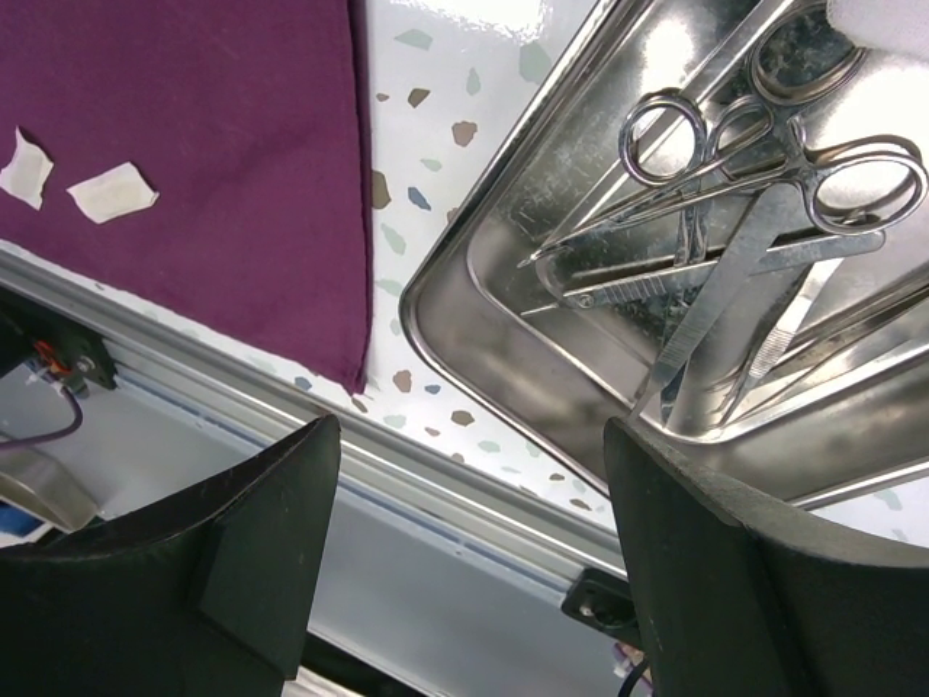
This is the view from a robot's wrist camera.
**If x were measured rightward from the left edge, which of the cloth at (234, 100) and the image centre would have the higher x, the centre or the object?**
the centre

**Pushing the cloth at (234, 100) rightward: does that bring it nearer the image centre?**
yes

